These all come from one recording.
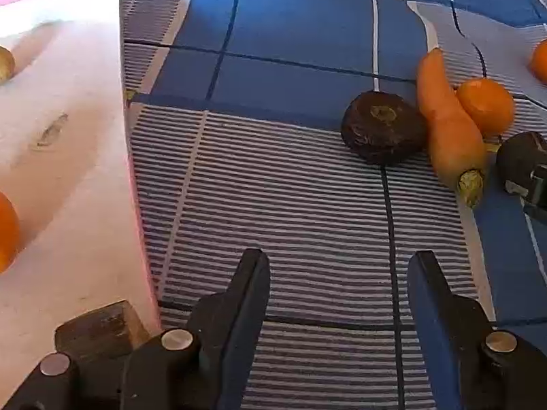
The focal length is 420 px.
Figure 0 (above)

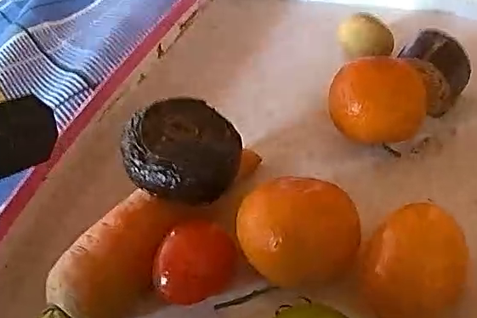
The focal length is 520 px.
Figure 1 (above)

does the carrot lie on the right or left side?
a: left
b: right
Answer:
a
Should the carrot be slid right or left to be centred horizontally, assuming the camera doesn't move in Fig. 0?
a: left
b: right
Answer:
a
